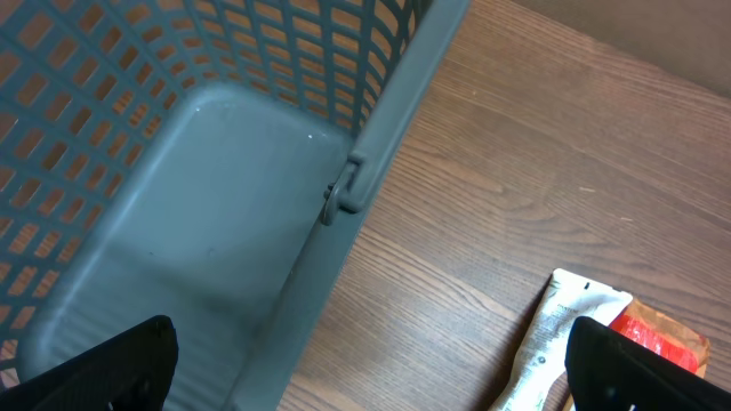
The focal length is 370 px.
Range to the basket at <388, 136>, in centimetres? around 14.6 cm
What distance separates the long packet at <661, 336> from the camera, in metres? around 0.359 m
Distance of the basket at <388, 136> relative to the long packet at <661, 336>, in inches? around 15.1 in
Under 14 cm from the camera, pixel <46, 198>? no
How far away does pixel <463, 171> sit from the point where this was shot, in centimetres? around 44.0 cm
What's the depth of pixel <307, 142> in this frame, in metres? around 0.420 m
